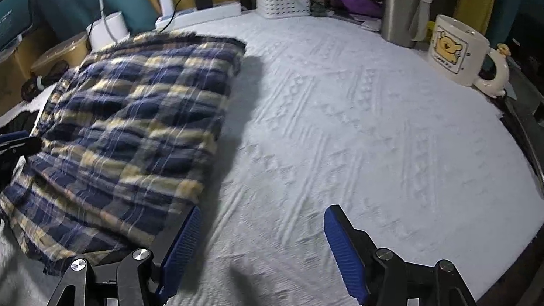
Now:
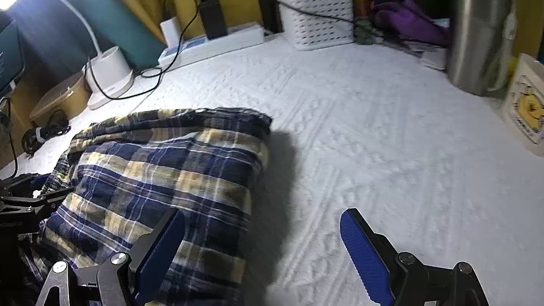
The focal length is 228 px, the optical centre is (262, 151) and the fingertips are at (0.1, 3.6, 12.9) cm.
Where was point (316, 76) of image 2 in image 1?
[279, 32]
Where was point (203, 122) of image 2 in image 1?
[200, 40]
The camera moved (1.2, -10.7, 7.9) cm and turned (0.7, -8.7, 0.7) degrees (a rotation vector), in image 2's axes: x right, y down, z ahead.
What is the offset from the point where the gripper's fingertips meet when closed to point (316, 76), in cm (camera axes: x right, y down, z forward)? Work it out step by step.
Same point in image 1: (279, 32)
Lens distortion: too large to triangulate
Depth ~ 26.0 cm
Right of the camera ~ 6.5 cm
Down from the camera ~ -9.0 cm
Offset = (right, down, depth) - fingertips = (6.5, -9.0, 26.0) - (0.1, 3.6, 12.9) = (6.4, -12.6, 13.1) cm
Between the fingers? no
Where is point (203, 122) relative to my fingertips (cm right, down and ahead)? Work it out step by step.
Same point in image 1: (200, 40)
Lens distortion: too large to triangulate
Depth ~ 17.4 cm
Right of the camera = (x - centre x) * depth / focal length = (203 - 262) * 17.4 / 228 = -4.5 cm
Down from the camera = (y - centre y) * depth / focal length = (122 - 151) * 17.4 / 228 = -2.2 cm
Offset = (right, down, depth) - fingertips = (-4.5, -2.2, 17.4) - (0.1, 3.6, 12.9) = (-4.6, -5.8, 4.5) cm
Between the fingers? no
